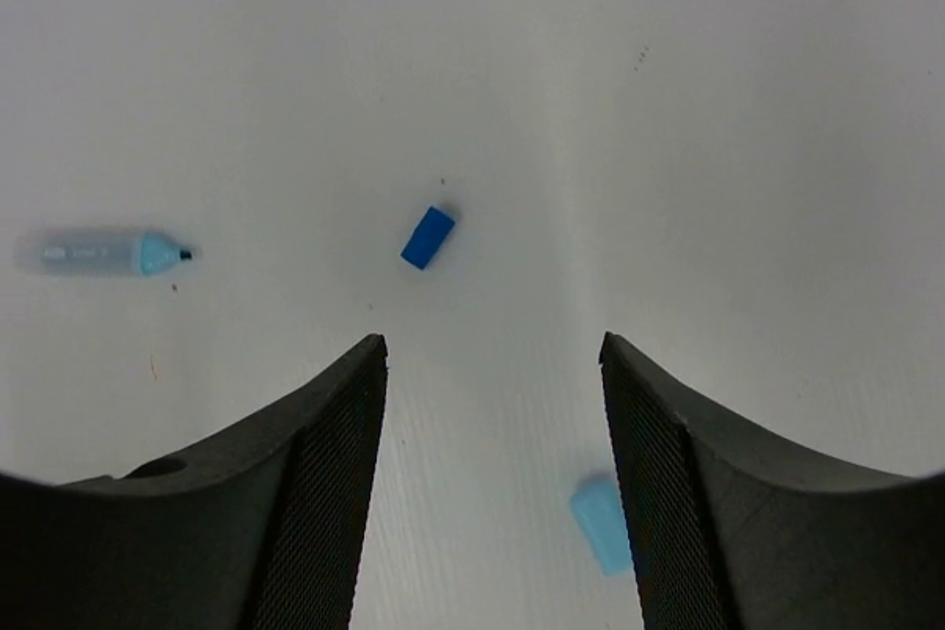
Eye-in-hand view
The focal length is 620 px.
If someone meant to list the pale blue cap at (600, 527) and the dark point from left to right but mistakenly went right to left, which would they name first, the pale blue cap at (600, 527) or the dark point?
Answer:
The pale blue cap.
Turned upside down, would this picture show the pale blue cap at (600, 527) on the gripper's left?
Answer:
Yes.
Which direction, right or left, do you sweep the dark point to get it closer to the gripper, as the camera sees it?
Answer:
Right.
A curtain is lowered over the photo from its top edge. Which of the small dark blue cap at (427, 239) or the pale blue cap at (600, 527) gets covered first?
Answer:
The small dark blue cap.
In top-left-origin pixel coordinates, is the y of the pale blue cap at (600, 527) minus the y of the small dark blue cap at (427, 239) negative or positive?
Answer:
Positive.
